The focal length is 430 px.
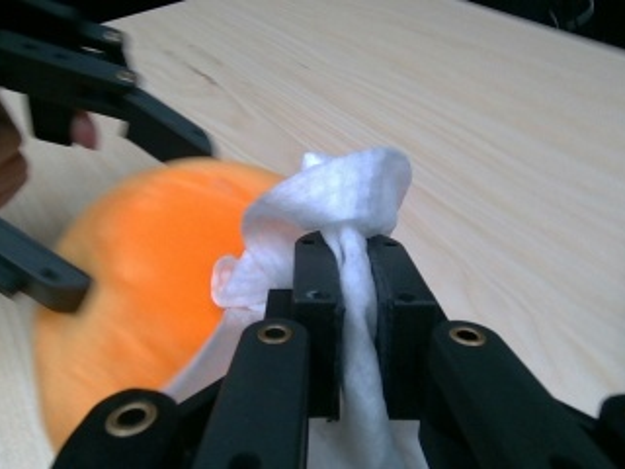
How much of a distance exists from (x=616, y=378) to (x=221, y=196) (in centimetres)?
19.0

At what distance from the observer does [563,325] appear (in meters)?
0.209

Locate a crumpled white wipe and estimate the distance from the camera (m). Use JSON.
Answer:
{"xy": [329, 206], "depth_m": 0.106}

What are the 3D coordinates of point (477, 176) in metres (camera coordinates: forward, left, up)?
(0.286, -0.110, 0.038)

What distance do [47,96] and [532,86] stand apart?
36.7 cm

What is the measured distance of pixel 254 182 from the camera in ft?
0.482

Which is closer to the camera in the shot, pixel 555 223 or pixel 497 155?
pixel 555 223

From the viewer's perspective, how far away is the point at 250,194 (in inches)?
5.53

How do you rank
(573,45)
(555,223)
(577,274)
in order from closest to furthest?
1. (577,274)
2. (555,223)
3. (573,45)

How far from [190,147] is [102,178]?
15.4 centimetres

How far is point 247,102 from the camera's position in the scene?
1.151ft

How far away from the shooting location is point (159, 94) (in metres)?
0.361

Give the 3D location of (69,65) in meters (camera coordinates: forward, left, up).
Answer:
(0.153, 0.089, 0.062)

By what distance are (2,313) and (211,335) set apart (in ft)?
0.570

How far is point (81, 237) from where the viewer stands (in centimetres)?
13.7

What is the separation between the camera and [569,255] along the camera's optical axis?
0.786 ft

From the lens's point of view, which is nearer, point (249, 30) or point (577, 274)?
point (577, 274)

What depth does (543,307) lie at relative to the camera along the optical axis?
0.710ft
